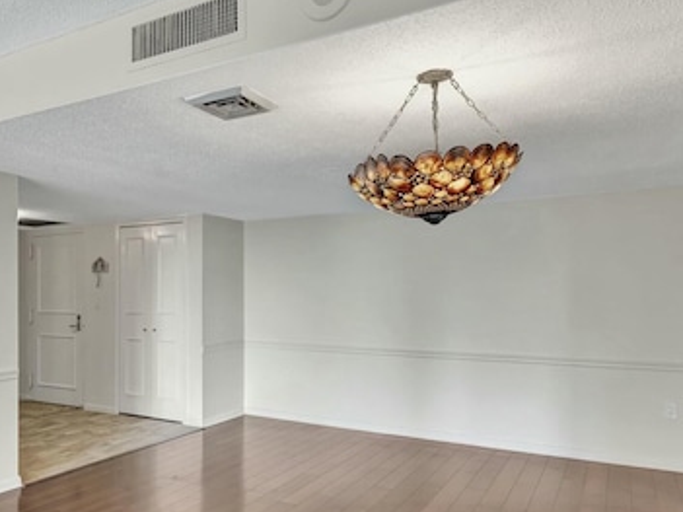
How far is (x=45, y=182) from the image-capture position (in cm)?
405

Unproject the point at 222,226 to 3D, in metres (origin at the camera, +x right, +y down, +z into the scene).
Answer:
(-1.32, -0.32, 6.25)

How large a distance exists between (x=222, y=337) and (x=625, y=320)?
12.3ft

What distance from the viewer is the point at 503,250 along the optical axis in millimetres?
5507

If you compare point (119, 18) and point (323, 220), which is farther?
point (323, 220)

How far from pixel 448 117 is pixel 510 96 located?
391mm

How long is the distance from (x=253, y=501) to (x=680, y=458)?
3343 mm

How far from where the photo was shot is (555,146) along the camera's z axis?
3.64 metres

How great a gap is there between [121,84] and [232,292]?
427cm

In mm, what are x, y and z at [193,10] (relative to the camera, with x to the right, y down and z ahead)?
(-552, -900, 2110)

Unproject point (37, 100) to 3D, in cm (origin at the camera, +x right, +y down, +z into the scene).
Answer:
(-136, -70, 245)

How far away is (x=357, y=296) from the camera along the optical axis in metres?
6.05

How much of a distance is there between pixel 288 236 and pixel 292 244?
0.10m

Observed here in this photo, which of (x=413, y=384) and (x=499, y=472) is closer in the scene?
(x=499, y=472)

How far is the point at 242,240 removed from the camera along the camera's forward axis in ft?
21.6

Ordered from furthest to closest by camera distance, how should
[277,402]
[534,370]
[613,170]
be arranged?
[277,402] → [534,370] → [613,170]

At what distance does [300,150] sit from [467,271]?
2.65 meters

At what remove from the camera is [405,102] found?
2.69m

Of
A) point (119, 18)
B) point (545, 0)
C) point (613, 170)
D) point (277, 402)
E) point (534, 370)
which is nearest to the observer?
point (545, 0)

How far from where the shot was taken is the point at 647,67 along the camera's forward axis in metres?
2.44

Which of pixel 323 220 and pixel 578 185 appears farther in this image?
pixel 323 220

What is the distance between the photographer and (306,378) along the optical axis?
6.24 m

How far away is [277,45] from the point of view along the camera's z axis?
199 cm
